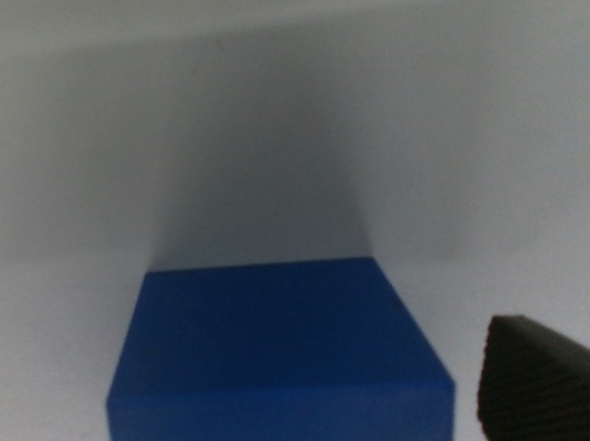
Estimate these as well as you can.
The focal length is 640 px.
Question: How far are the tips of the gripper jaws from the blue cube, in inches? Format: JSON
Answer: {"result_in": 0.6}

